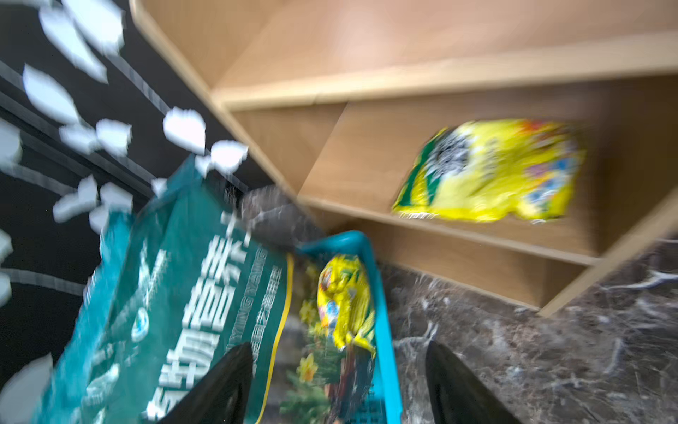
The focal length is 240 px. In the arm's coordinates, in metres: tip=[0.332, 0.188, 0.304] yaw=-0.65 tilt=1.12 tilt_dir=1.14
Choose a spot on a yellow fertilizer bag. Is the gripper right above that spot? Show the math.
Yellow fertilizer bag: at (491, 168)
Spot straight below the gripper: (428, 382)
Offset right in the picture ≈ 0.104 m
Offset up in the picture ≈ 0.138 m
Picture right, in the arm's axes = (cos(yaw), sin(yaw)) = (cos(-0.65), sin(-0.65)) = (0.796, -0.605)
Picture up, in the arm's axes = (-sin(yaw), cos(yaw)) = (0.605, 0.796)
Move = offset right × picture right + offset up × picture up = 0.104 × (0.796, -0.605) + 0.138 × (0.605, 0.796) = (0.166, 0.047) m
New position = tip + move = (0.332, 0.188) + (0.166, 0.047) = (0.498, 0.235) m
Distance to move = √(0.166² + 0.047²) = 0.173 m
Lined up (within 0.02 m)? 0.173 ≥ 0.02, so no
